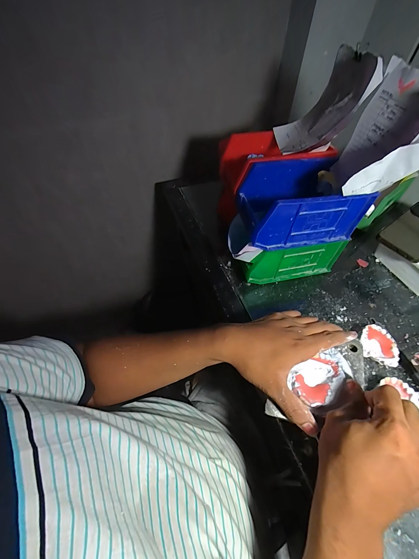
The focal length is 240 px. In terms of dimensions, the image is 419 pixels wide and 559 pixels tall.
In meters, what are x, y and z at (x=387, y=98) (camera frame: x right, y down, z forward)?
(0.216, -0.218, 0.288)

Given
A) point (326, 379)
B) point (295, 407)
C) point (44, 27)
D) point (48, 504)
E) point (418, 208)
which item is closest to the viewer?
point (48, 504)

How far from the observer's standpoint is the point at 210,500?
261 mm

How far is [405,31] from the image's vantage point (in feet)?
1.45

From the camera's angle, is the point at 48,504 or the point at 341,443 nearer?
the point at 48,504

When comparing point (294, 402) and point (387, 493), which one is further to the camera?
point (294, 402)

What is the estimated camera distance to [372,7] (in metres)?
0.48

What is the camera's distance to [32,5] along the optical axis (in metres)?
0.33

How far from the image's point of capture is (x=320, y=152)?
1.202 ft

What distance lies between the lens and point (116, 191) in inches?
26.83

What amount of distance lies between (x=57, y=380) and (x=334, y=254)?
0.45 m

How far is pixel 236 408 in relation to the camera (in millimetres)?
455

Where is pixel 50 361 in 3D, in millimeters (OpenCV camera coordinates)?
(-191, 100, 299)

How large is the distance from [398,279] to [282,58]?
56.9cm

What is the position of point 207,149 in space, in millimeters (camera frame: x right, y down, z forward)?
(-4, -355, 675)

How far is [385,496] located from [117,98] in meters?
0.67

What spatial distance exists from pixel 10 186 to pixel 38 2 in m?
0.43

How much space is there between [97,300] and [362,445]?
0.89 m

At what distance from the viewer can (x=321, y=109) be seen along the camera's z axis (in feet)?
1.22

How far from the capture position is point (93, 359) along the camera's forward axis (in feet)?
1.14

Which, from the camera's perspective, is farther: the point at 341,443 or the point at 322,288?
the point at 322,288

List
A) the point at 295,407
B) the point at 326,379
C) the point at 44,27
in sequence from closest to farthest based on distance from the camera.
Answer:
the point at 295,407
the point at 326,379
the point at 44,27

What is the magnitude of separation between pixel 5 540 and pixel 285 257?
39.6 centimetres
